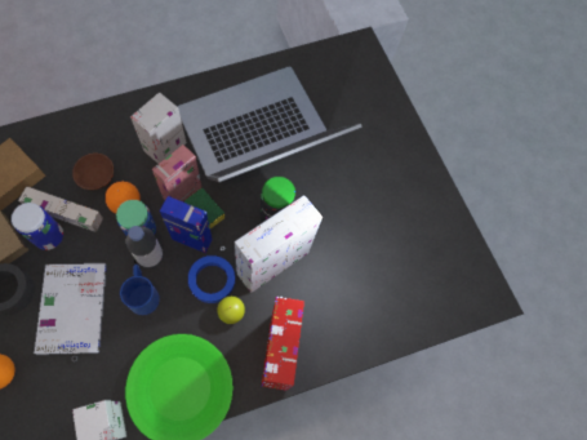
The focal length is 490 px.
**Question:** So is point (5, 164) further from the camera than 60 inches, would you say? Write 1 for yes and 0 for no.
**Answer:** 0

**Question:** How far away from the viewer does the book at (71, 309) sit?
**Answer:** ~42.8 inches

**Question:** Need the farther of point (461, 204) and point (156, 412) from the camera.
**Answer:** point (461, 204)

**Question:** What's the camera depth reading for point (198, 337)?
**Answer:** ~42.5 inches

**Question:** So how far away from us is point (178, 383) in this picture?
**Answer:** ~41.5 inches

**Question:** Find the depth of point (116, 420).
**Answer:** ~38.1 inches

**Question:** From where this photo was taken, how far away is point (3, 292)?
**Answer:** ~43.2 inches

